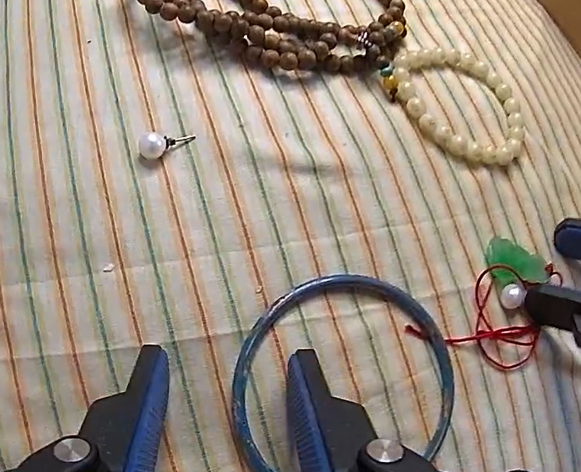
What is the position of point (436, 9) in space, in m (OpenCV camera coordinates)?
(0.075, -0.110, 0.204)

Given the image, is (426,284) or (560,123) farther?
(560,123)

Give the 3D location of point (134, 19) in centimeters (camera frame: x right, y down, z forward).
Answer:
(-5.7, -8.3, 15.9)

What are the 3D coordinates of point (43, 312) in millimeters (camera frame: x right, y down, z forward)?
(-69, 22, 119)

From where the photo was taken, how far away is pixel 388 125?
0.170m

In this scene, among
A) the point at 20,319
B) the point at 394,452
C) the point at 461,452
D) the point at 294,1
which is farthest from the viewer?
the point at 294,1

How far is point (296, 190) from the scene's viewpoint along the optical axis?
15.1cm

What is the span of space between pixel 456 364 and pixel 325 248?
0.059 meters

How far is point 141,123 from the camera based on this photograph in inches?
5.72

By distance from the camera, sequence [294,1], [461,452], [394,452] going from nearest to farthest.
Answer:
[394,452] < [461,452] < [294,1]

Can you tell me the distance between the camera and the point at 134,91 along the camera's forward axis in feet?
0.487

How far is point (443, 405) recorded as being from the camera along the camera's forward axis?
14.0 cm

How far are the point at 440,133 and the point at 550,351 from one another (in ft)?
0.310

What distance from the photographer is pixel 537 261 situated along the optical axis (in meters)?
0.168

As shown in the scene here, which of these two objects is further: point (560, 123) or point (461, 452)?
point (560, 123)

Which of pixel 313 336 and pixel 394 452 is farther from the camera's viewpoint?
pixel 313 336

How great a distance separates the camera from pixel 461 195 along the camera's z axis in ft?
0.553

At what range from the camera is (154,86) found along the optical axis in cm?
15.1

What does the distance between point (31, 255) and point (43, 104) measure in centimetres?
5.4

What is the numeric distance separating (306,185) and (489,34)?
141 mm

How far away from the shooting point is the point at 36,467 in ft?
0.214

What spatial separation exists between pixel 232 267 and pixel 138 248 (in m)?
0.028

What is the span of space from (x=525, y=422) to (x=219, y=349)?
0.377 ft
